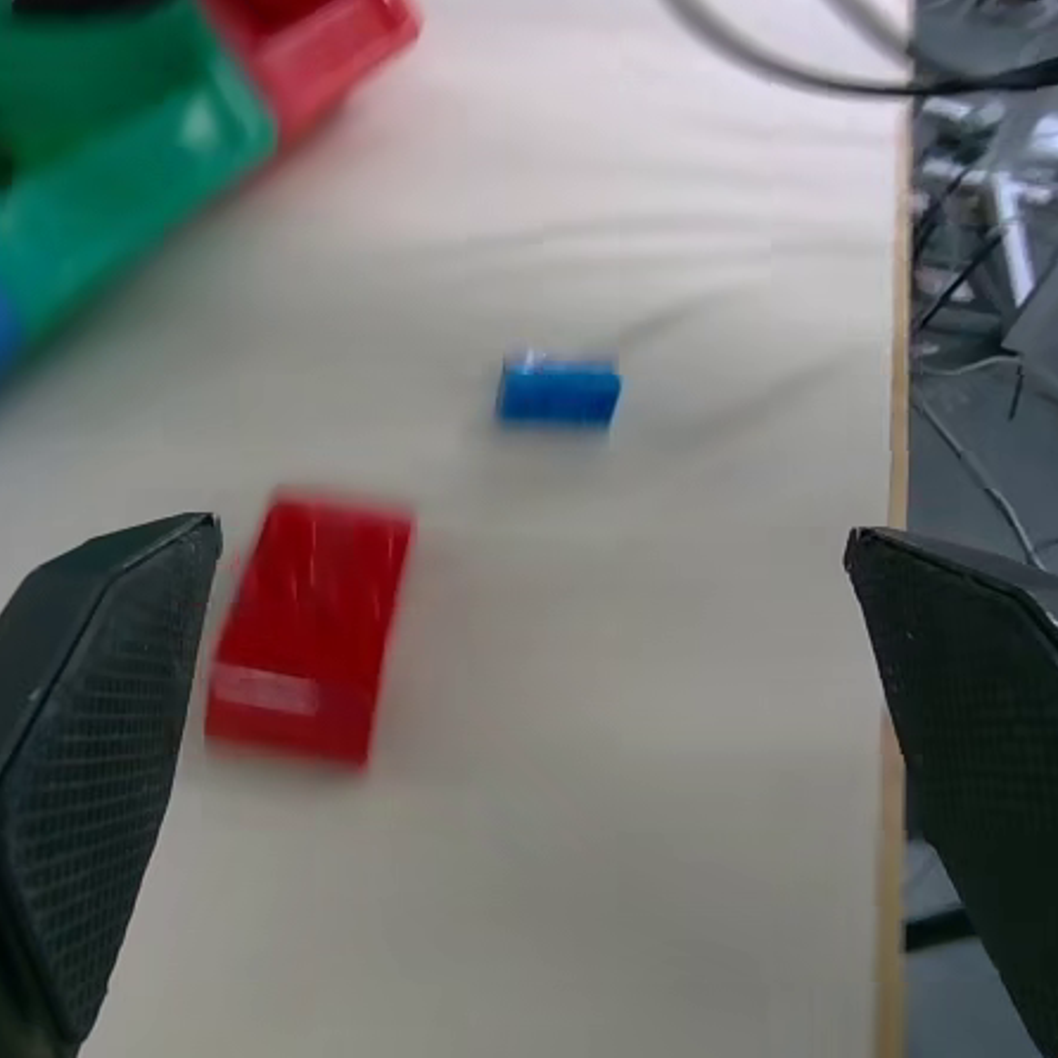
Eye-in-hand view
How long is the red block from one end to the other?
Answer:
about 2.1 inches
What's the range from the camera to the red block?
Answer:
about 7.1 inches
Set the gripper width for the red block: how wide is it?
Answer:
about 1.2 inches
